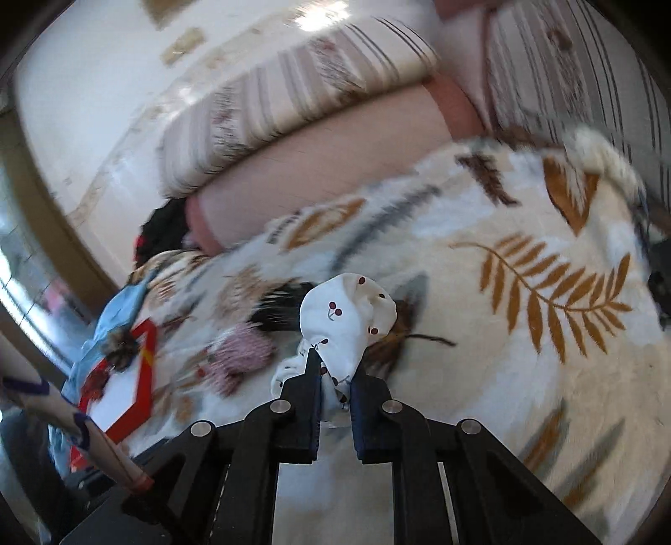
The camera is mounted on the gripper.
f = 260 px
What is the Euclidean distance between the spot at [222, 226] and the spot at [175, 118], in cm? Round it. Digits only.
41
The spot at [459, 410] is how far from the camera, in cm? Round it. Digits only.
13
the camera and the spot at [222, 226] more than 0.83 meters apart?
Nope
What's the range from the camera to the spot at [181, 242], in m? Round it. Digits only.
0.71
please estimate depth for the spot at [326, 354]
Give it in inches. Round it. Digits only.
4
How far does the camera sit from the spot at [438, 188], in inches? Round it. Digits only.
13
